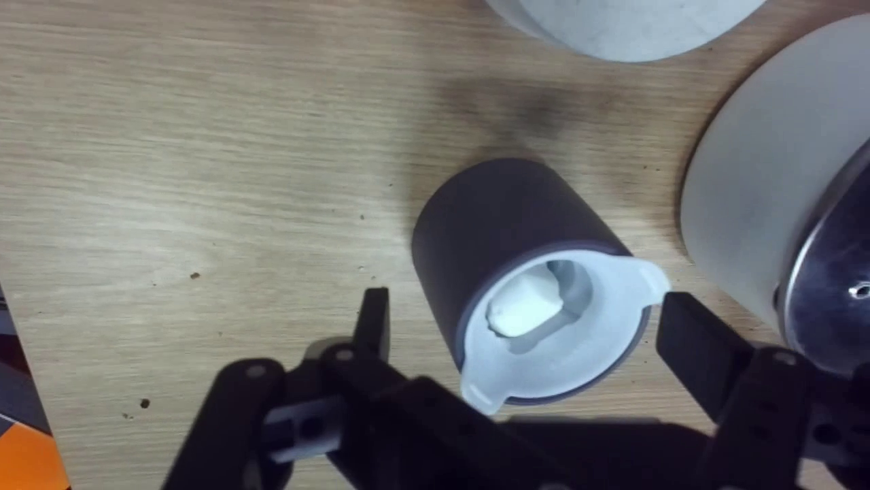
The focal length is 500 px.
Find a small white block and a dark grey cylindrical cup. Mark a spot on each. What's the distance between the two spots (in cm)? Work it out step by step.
Small white block: pixel (527, 300), depth ≈ 20.5 cm
Dark grey cylindrical cup: pixel (506, 215), depth ≈ 19.9 cm
Offset in the image plane ≈ 3.6 cm
Depth offset = 20.5 - 19.9 = 0.6 cm
Straight-line distance = √(offset in the image plane² + depth offset²) = √(3.6² + 0.6²) = 3.6 cm
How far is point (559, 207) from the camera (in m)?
0.199
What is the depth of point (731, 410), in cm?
9.1
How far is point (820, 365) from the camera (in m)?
0.233
